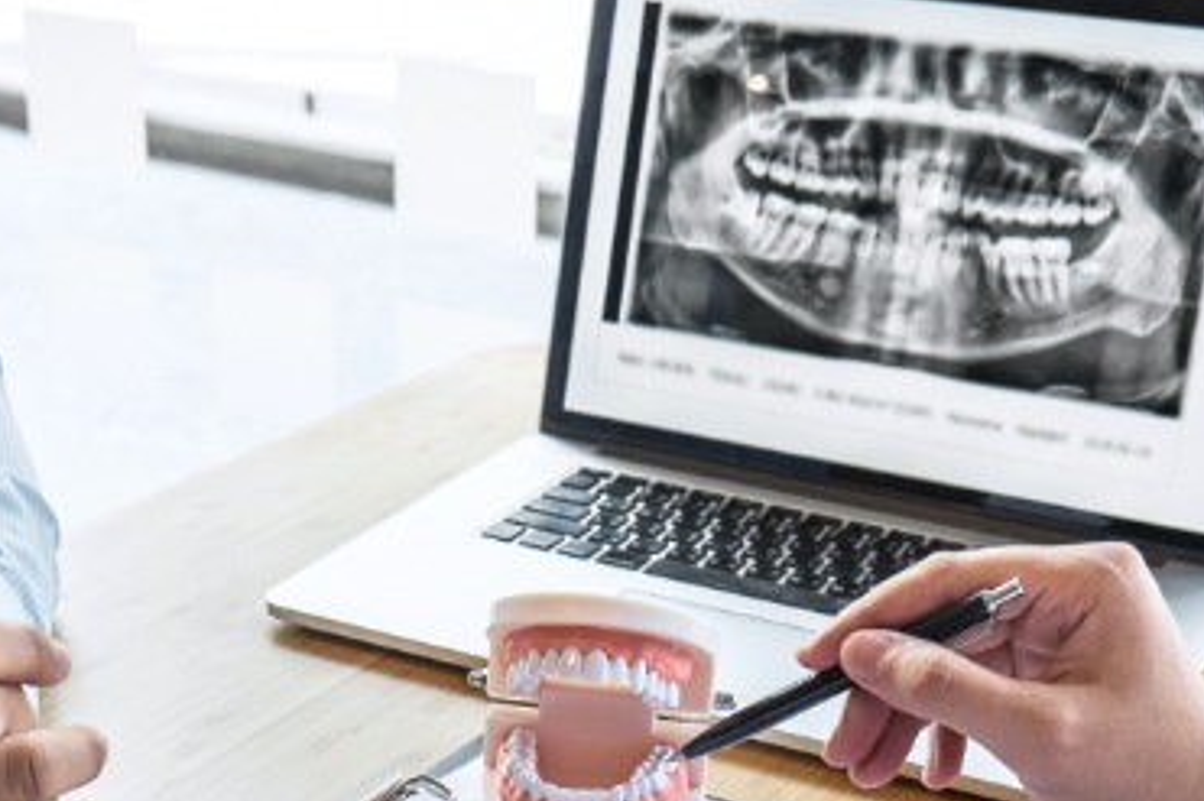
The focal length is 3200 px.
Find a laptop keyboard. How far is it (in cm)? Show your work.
Location: (712, 539)
Edge pixels: (494, 523), (958, 546)
Apparent span = sqrt((958 - 494)^2 + (546 - 523)^2) = 465 px
True span: about 17.3 cm
Depth = focal length * true span / apparent span = 3200 * 17.3 / 465 = 119.1 cm
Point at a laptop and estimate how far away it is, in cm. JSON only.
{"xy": [890, 296], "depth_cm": 120.6}
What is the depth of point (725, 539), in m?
1.188
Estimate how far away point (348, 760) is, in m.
1.052
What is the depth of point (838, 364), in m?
1.221
